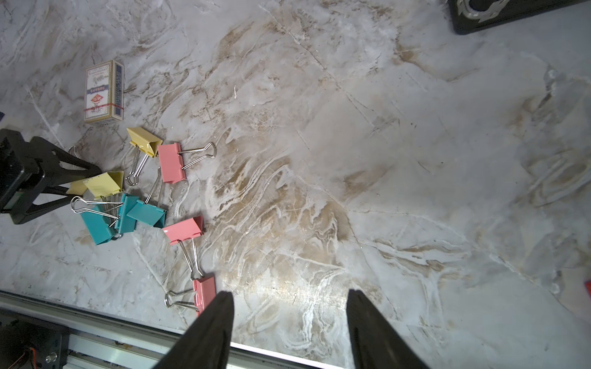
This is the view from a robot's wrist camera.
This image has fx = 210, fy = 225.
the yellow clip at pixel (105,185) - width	0.03 meters
